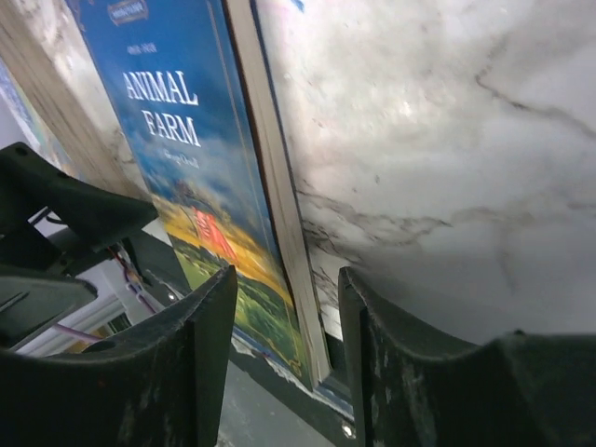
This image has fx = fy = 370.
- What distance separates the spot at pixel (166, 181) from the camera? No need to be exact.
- 216 mm
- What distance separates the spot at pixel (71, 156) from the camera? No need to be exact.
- 287 mm
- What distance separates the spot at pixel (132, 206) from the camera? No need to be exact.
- 277 mm
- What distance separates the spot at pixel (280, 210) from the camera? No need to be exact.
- 147 mm
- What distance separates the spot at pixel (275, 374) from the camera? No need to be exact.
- 276 mm
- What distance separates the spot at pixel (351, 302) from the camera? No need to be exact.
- 107 mm
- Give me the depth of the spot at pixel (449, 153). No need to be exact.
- 92 mm
